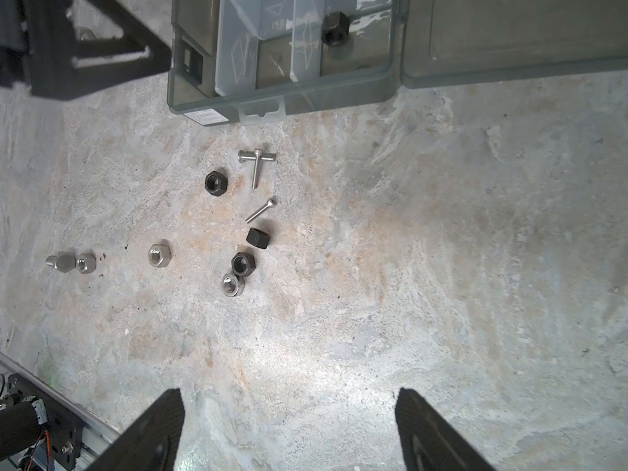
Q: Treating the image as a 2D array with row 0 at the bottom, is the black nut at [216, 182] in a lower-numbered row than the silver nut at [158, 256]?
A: no
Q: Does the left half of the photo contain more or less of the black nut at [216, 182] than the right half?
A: more
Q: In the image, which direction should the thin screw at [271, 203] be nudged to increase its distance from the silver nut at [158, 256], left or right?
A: right
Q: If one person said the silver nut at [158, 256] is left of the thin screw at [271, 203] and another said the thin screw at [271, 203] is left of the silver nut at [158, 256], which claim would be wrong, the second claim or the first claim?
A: the second claim
